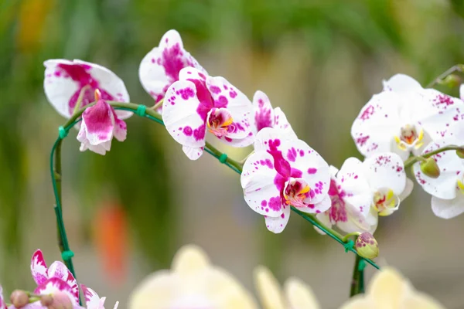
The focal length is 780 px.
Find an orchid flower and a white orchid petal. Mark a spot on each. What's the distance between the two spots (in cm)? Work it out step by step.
Orchid flower: pixel (284, 178), depth ≈ 73.0 cm
White orchid petal: pixel (184, 114), depth ≈ 72.4 cm
Difference across the image ≈ 11.0 cm
Depth difference = 73.0 - 72.4 = 0.6 cm
Total distance = √(difference across the image² + depth difference²) = √(11.0² + 0.6²) = 11.0 cm
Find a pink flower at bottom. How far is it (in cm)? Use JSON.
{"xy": [52, 273], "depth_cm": 69.2}
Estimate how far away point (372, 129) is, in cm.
82.7
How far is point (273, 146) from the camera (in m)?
0.72
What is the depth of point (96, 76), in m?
0.82
